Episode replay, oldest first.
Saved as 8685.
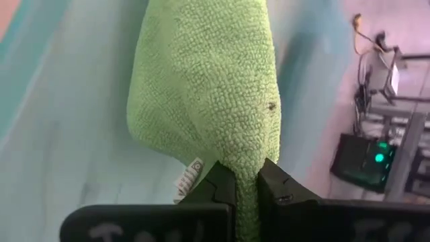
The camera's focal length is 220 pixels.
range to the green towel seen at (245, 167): 86 millimetres
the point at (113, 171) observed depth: 151 millimetres
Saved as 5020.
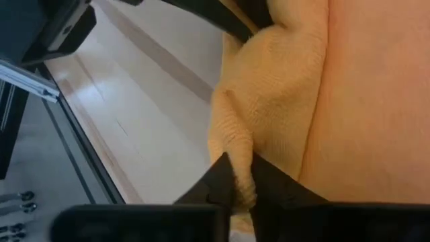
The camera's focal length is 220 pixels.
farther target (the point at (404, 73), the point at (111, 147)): The point at (111, 147)
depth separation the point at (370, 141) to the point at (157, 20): 89 millimetres
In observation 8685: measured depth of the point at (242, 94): 98 millimetres
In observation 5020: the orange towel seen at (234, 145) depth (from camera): 91 millimetres
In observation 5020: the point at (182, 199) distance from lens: 61 millimetres
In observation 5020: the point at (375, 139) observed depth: 101 millimetres
